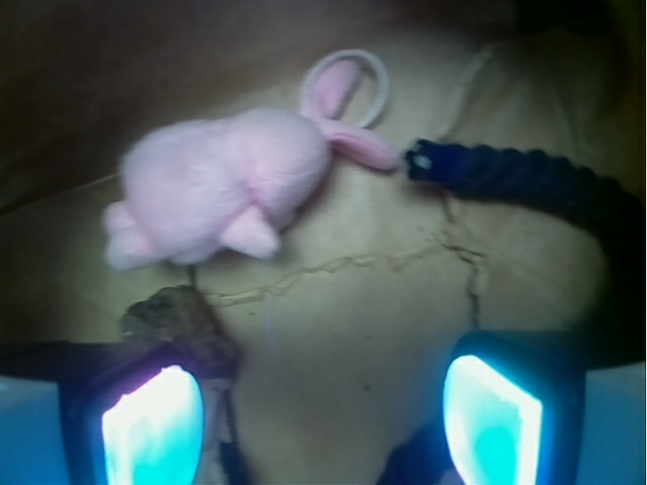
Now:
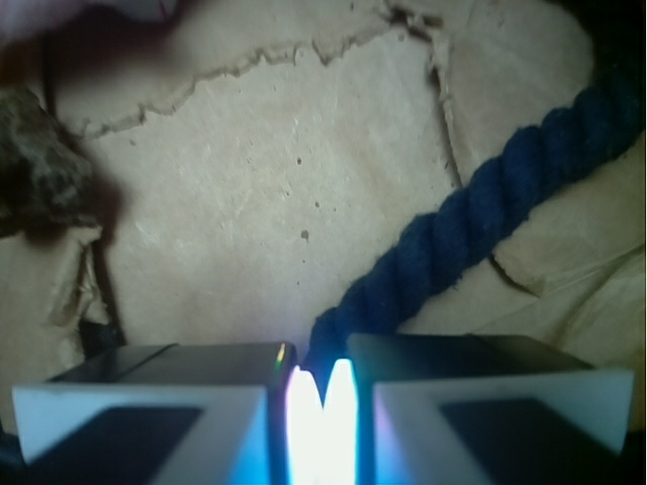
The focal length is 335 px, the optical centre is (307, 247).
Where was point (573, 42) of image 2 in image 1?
[584, 265]
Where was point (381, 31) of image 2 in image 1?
[439, 252]
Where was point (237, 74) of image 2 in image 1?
[331, 271]
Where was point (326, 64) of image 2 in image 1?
[396, 270]
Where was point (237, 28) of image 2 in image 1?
[334, 237]
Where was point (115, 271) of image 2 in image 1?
[237, 402]
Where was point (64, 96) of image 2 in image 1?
[203, 273]
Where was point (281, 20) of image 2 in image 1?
[367, 235]
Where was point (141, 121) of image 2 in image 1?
[259, 299]
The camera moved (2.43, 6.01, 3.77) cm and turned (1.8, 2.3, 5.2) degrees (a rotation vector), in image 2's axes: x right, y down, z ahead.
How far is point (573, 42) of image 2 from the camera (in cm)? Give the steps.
Match in image 1: (584, 265)
Lens distortion: too large to triangulate
Estimated depth: about 8.5 cm
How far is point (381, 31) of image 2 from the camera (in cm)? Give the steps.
Match in image 1: (439, 252)
Lens distortion: too large to triangulate
Estimated depth: about 8.8 cm
